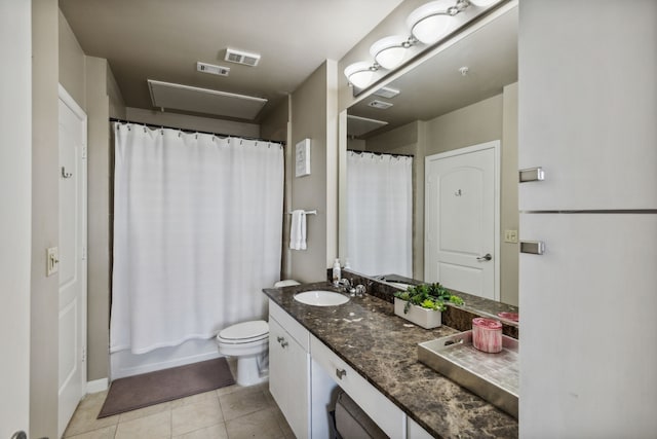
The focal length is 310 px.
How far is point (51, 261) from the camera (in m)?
1.290
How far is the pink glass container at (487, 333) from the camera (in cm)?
114.7
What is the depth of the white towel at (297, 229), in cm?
262.3
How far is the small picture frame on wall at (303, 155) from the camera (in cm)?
270.9
